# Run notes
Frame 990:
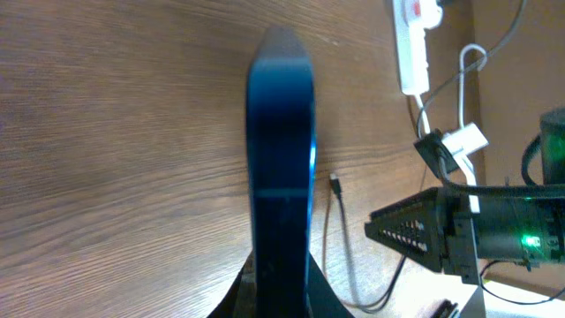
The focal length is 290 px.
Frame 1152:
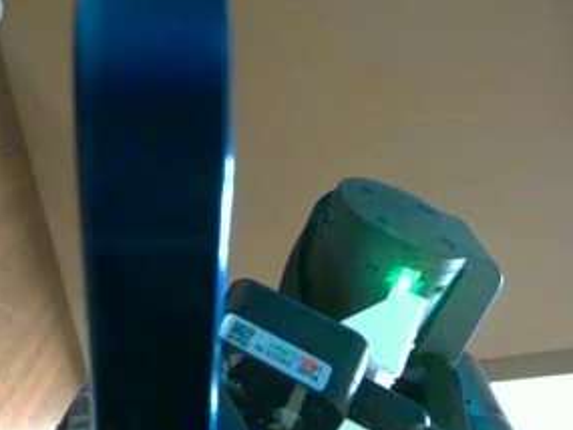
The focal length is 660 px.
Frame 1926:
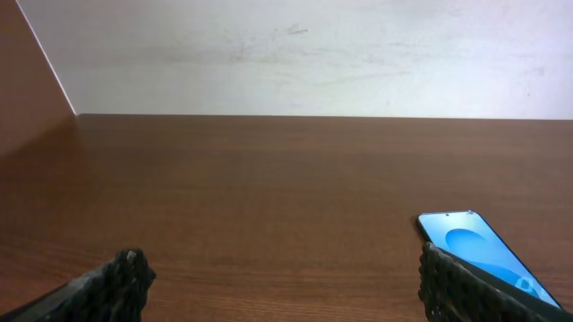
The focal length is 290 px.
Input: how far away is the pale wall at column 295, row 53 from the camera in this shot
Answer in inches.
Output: 22.0 inches
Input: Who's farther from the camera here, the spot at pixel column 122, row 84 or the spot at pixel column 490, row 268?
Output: the spot at pixel column 122, row 84
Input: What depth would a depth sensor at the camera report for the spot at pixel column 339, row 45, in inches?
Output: 21.4 inches
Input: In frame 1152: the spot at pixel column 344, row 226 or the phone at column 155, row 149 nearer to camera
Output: the phone at column 155, row 149
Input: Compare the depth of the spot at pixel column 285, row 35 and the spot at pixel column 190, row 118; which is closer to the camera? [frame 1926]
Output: the spot at pixel column 285, row 35
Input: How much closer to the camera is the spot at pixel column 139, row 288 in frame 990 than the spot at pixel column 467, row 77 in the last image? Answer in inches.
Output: 13.5 inches
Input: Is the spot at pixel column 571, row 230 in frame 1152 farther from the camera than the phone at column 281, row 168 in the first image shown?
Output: yes
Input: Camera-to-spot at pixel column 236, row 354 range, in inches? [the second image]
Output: 7.0 inches
